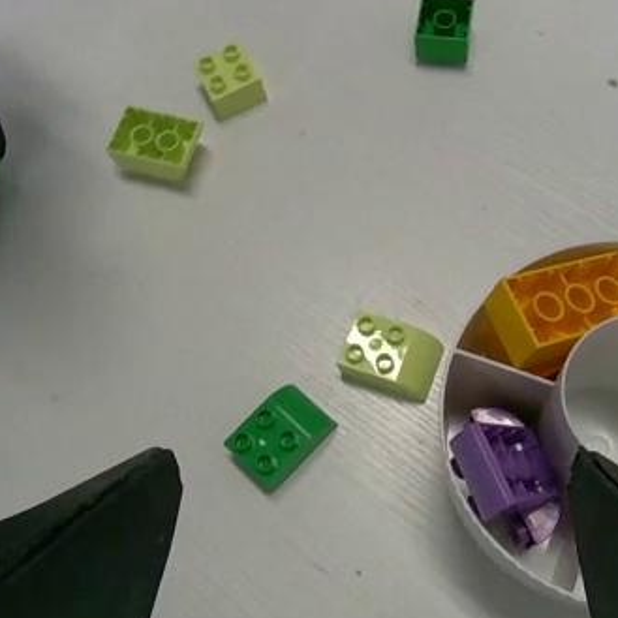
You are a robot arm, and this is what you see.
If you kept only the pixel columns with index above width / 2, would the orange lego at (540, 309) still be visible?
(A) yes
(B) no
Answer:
A
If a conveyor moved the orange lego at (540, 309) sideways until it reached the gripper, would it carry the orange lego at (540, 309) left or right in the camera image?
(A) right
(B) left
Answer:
B
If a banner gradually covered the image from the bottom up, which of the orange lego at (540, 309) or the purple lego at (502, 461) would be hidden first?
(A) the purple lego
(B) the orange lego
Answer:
A
